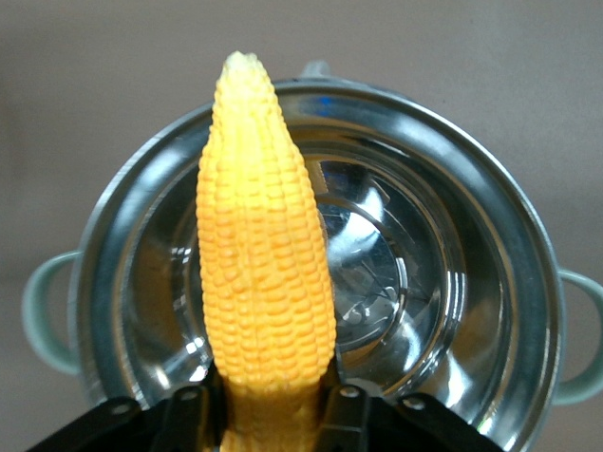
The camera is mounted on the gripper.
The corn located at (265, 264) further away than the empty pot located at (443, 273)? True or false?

false

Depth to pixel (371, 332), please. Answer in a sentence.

Along the camera's viewing axis, pixel (371, 332) is 10.0in out.

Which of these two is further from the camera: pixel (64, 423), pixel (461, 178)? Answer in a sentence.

In this photo, of pixel (64, 423) and pixel (461, 178), the more distant one is pixel (64, 423).

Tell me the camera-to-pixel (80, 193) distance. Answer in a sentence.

The distance between the lens and pixel (80, 193) is 12.5in.

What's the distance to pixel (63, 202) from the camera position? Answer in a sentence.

The distance from the camera to pixel (63, 202) is 12.6in.

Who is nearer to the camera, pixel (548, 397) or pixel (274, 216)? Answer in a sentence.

In the comparison between pixel (548, 397) and pixel (274, 216), the closer to the camera is pixel (274, 216).

